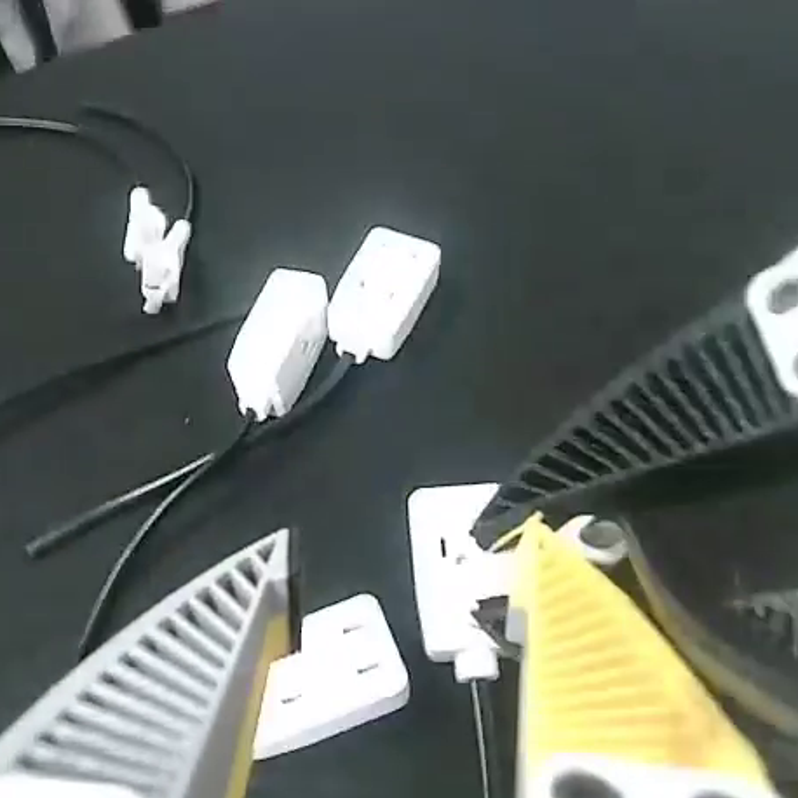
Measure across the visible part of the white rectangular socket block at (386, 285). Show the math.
Physical span ≈ 5.3 cm
Opposite edges: (350, 353), (411, 238)
Span in the image = √((411 - 350)² + (353 - 238)²) = 130 px
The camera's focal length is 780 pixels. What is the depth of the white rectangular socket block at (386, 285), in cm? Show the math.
Depth = focal length × physical span / span in the image = 780 × 5.3 / 130 = 31.8 cm
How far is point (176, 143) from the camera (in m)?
0.412
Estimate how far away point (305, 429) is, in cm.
31.2
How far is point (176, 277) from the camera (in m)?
0.345
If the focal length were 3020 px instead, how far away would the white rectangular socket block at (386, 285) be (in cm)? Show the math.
Depth = focal length × physical span / span in the image = 3020 × 5.3 / 130 = 123.1 cm
